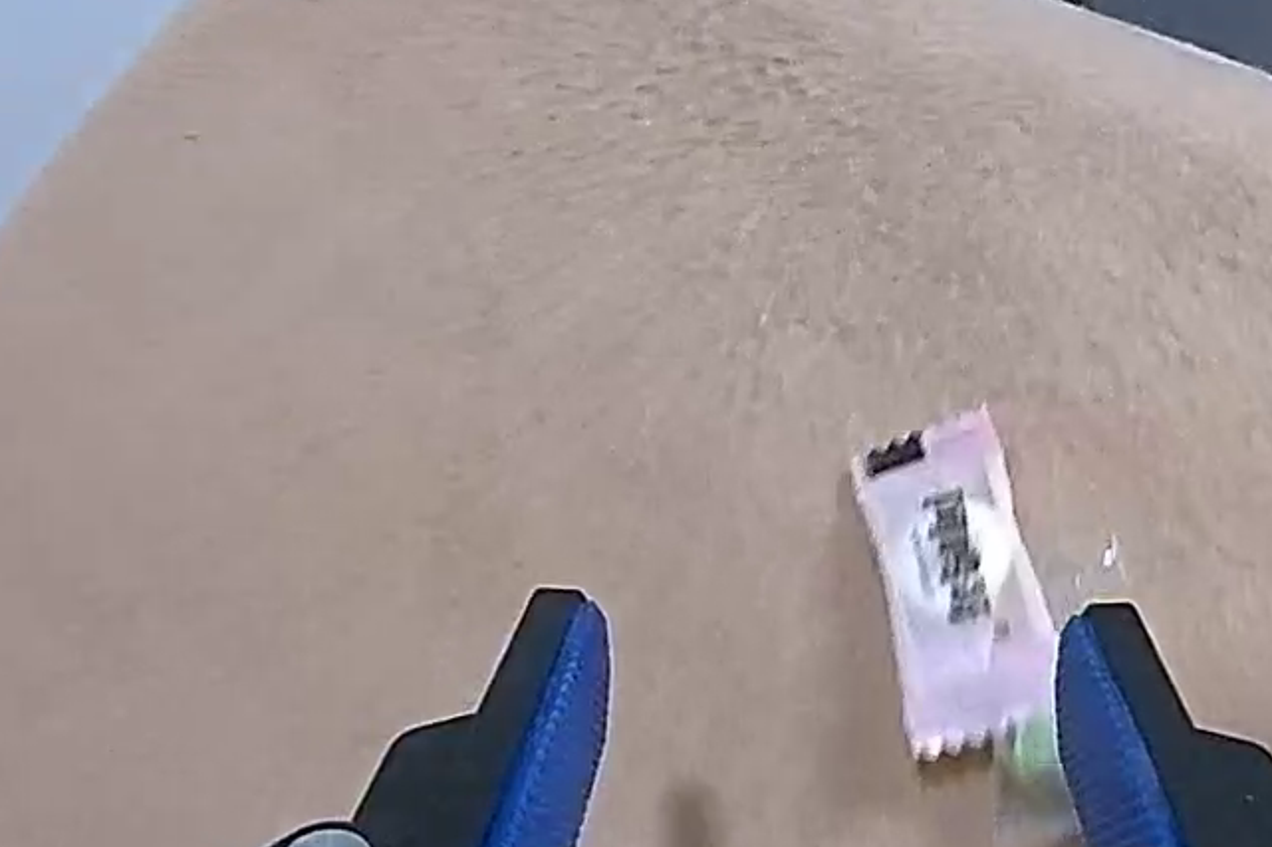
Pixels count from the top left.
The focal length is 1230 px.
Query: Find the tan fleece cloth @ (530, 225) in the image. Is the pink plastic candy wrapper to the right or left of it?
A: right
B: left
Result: A
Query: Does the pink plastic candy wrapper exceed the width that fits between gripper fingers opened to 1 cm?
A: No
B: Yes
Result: B
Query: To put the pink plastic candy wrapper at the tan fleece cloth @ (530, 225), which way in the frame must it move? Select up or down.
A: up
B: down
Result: A
